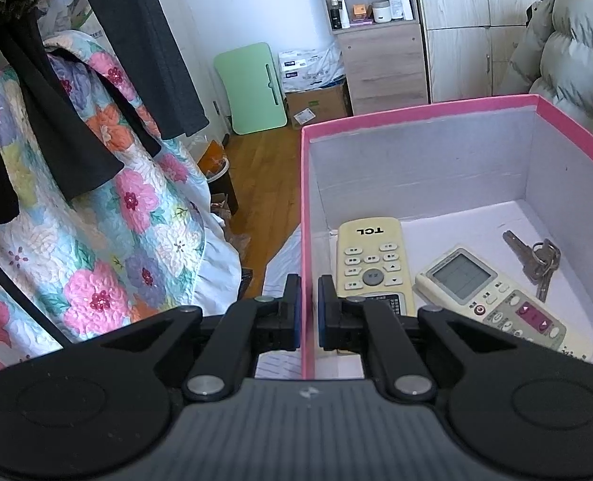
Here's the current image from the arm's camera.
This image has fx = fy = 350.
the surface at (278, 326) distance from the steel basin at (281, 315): no steel basin visible
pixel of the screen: (463, 275)
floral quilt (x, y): (89, 249)
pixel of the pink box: (421, 116)
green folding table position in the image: (254, 88)
